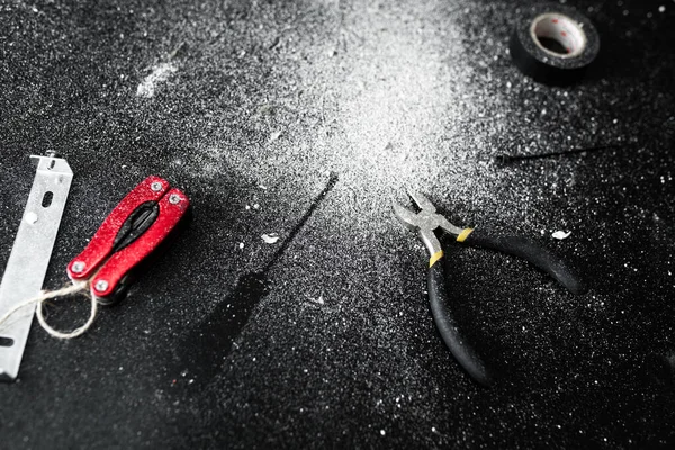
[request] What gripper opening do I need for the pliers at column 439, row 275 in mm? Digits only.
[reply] 67
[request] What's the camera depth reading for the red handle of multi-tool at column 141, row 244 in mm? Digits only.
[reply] 519
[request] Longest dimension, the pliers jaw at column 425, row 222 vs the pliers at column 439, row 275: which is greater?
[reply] pliers
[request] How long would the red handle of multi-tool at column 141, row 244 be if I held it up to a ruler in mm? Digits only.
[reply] 74
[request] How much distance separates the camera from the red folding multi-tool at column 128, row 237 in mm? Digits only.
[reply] 522
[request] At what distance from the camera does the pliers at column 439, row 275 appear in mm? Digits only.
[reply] 540
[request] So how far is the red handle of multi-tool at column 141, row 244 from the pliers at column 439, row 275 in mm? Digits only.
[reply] 169
